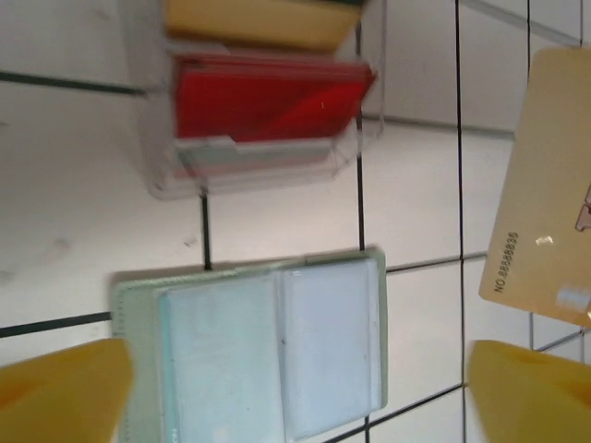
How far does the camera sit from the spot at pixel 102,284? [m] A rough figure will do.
The camera is 0.16 m from the spot at pixel 102,284.

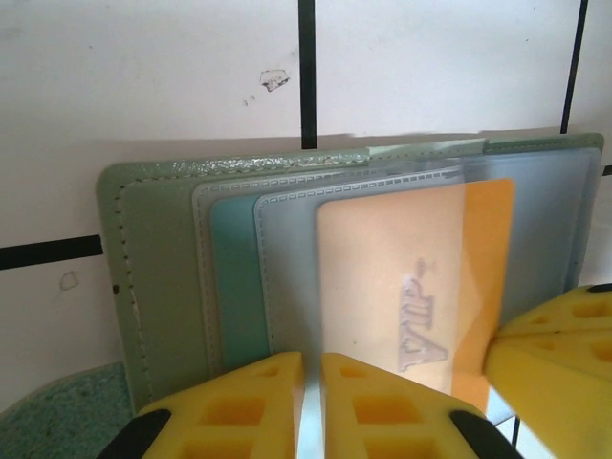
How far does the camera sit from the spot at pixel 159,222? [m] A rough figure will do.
The camera is 0.07 m from the spot at pixel 159,222.

